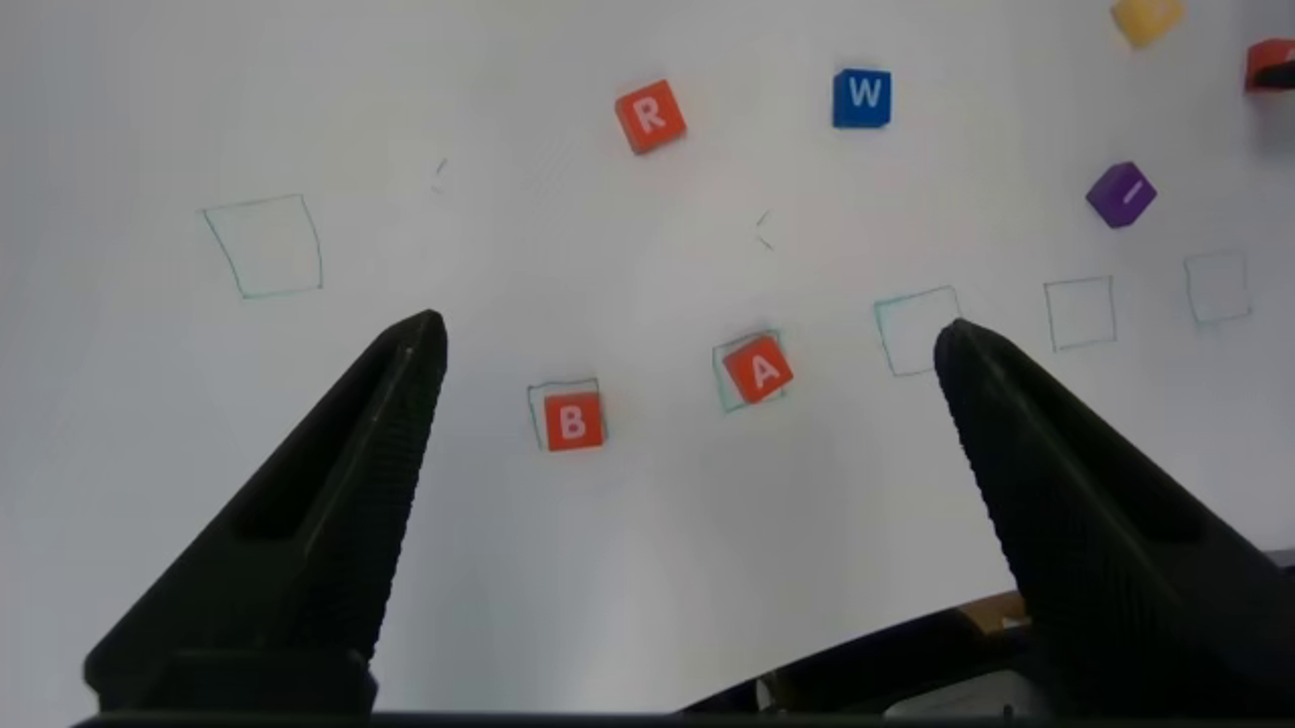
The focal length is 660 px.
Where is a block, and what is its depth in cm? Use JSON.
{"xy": [650, 114], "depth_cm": 35.8}
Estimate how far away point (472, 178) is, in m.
0.359
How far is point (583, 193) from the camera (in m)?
0.370
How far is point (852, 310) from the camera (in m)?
0.403
